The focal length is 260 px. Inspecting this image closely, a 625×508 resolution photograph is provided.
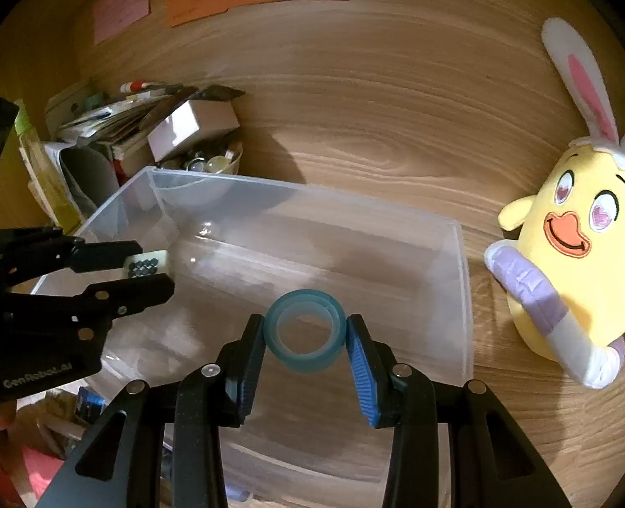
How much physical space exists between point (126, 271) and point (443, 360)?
187 millimetres

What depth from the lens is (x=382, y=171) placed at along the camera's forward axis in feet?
0.805

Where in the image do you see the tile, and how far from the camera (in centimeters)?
(147, 264), 13.0 centimeters

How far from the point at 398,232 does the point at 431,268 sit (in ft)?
0.123

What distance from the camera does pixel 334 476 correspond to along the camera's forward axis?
107mm

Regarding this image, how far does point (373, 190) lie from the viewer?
26.3 centimetres

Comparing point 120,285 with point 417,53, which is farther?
point 417,53

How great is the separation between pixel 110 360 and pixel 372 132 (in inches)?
12.08

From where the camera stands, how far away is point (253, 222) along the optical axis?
196 millimetres

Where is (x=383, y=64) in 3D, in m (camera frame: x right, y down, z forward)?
(0.062, -0.162, 0.169)

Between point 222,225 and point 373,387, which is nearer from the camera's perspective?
point 373,387

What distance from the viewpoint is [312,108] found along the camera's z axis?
0.722 feet

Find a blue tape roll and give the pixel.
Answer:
(304, 336)

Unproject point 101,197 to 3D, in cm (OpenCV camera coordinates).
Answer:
(-23.2, -6.5, 20.6)

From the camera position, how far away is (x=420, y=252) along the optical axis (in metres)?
0.166

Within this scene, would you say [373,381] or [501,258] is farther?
[501,258]

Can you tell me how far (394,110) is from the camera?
0.197 metres

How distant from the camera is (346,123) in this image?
222mm

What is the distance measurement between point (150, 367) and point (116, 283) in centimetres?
8.8
